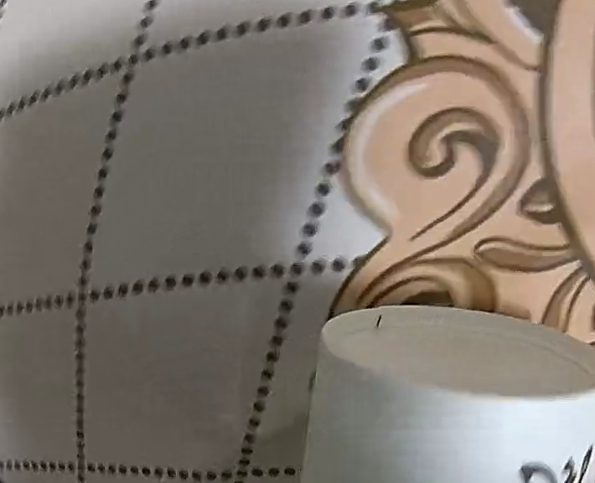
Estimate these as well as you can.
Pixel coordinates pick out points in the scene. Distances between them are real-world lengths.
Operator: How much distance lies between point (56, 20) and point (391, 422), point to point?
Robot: About 13 cm
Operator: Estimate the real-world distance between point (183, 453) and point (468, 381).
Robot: About 9 cm
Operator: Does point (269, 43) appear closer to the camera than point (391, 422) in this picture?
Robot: No
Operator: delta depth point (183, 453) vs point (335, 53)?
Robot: About 3 cm
